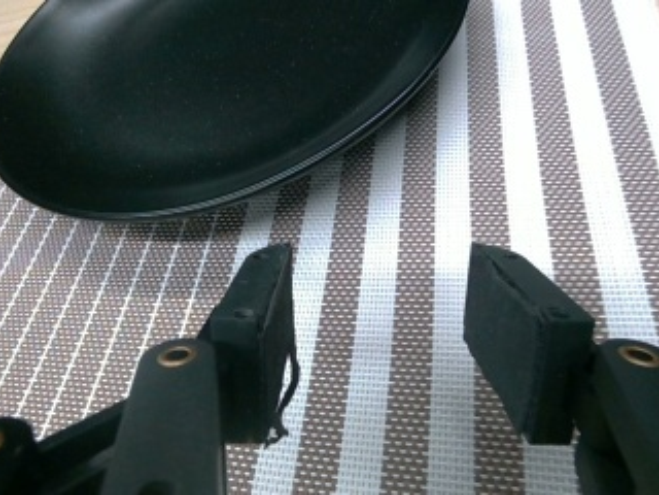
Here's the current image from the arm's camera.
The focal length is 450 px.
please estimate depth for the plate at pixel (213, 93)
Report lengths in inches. 7.6 in
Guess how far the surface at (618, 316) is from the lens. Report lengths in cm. 11.7 cm
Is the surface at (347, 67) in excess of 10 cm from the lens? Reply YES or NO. YES
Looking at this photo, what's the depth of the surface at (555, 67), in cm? 16.6 cm
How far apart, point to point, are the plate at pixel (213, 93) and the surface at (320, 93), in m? 0.050 m
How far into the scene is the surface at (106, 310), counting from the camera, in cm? 16.0 cm
